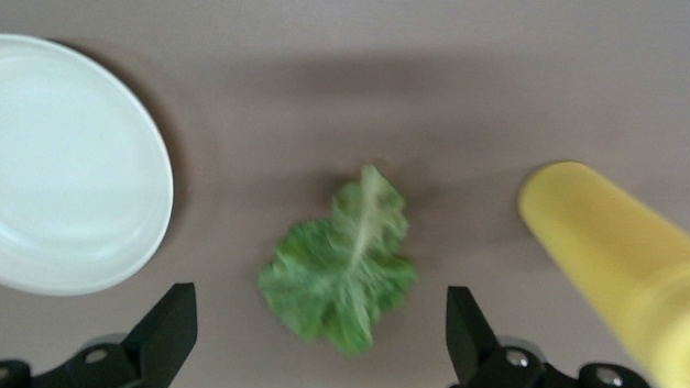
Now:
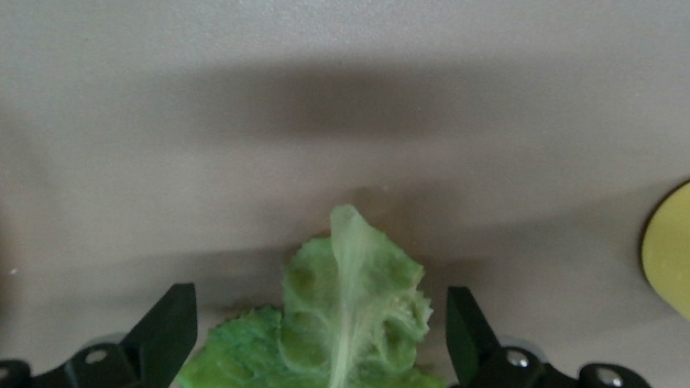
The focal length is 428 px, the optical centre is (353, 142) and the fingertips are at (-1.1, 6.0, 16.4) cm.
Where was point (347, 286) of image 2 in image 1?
[366, 205]
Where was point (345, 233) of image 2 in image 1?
[368, 179]
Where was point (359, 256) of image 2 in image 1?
[374, 191]
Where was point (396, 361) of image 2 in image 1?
[388, 248]
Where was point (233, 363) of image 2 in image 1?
[301, 246]
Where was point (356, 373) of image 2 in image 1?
[366, 252]
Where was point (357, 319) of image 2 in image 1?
[370, 223]
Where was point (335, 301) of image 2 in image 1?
[359, 214]
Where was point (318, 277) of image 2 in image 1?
[352, 202]
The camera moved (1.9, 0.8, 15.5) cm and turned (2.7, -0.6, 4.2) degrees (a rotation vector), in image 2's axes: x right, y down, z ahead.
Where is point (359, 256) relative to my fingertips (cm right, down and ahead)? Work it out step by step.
Match in image 1: (374, 191)
Lens distortion: small
Corrected for the turn = (374, 191) rotated by (-2.7, 0.6, -4.2) degrees = (383, 210)
Parallax in y = 210 − 256 = -46 px
Pixels from centre = 210 − 142 = 68 px
Depth = (focal length × move down − pixels from centre × move ahead) / parallax = (428 × 0.8 − 68 × 15.5) / (-46) = (342.4 − 1054) / (-46) = -711.6 / (-46) = 15.5 cm
Right of the camera = (x − centre x) × depth / focal length = (359 − 353) × 15.5 / 428 = 0.2 cm
Down from the camera = (y − centre y) × depth / focal length = (256 − 142) × 15.5 / 428 = 4.1 cm
Offset = (right, down, depth) − fingertips = (0.2, 4.1, 15.5) − (-1.1, 6.0, 16.4) = (1.3, -1.9, -0.9) cm
Between the fingers? no
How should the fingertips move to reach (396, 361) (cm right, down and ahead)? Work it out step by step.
Match in image 1: (388, 248)
Lens distortion: small
Corrected for the turn = (388, 248) rotated by (-2.7, 0.6, -4.2) degrees = (402, 267)
Parallax in y = 267 − 361 = -94 px
Pixels from centre = 267 − 142 = 125 px
Depth = (focal length × move down − pixels from centre × move ahead) / parallax = (428 × 0.8 − 125 × 15.5) / (-94) = (342.4 − 1937.5) / (-94) = -1595.1 / (-94) = 17.0 cm
Right of the camera = (x − centre x) × depth / focal length = (396 − 353) × 17.0 / 428 = 1.7 cm
Down from the camera = (y − centre y) × depth / focal length = (361 − 142) × 17.0 / 428 = 8.7 cm
Offset = (right, down, depth) − fingertips = (1.7, 8.7, 17.0) − (-1.1, 6.0, 16.4) = (2.8, 2.7, 0.6) cm
Between the fingers? no
